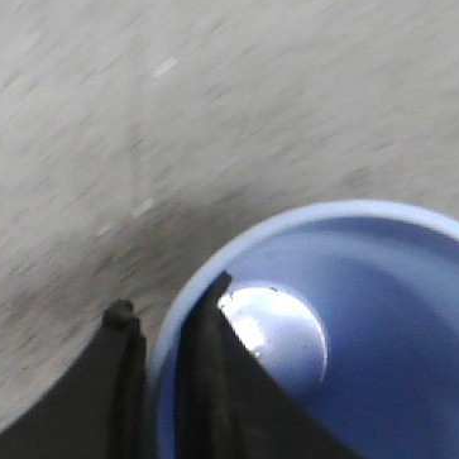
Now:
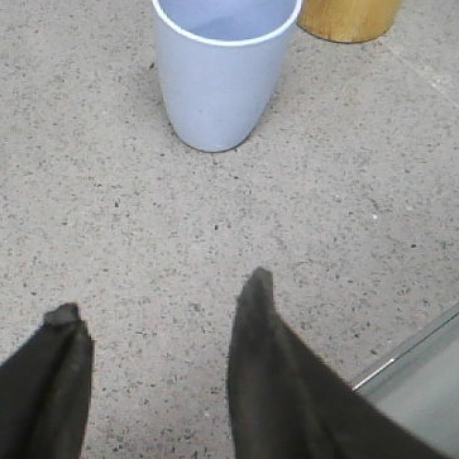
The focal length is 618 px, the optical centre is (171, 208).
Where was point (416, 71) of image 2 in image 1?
out of view
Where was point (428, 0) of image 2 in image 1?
out of view
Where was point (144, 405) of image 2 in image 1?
out of view
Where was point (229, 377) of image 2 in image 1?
on the gripper
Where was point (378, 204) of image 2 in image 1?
out of view
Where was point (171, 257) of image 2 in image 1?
out of view
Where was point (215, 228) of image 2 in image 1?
out of view
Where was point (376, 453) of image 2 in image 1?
on the gripper
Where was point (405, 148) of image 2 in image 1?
out of view
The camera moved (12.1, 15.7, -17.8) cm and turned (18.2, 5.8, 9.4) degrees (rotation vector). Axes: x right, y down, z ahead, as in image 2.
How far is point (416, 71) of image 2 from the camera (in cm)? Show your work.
In image 1: out of view, so can't triangulate
Depth by eye ≈ 43.9 cm
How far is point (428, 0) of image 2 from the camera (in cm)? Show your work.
In image 1: out of view, so can't triangulate
Depth by eye ≈ 47.9 cm
